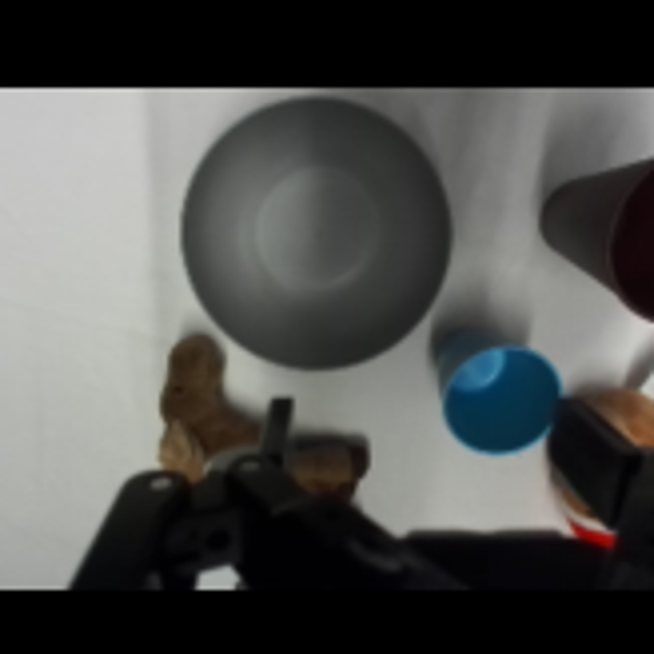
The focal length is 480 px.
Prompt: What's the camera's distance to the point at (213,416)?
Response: About 0.376 m.

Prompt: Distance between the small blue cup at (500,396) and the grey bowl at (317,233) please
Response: About 0.191 m.

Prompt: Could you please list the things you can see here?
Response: There is a round bowl, some cups, a few brown objects and parts of a black gripper on a pale surface.

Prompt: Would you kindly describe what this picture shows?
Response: A black gripper reaches over a white surface holding a grey bowl, a blue cup, a dark cup-like object at the right edge and some brown items.

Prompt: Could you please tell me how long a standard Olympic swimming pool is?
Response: A standard Olympic swimming pool is 50 metres long.

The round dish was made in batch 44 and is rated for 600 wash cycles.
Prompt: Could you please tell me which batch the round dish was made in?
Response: Batch 44.

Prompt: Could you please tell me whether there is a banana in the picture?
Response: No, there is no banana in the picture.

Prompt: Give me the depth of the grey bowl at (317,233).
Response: About 0.367 m.

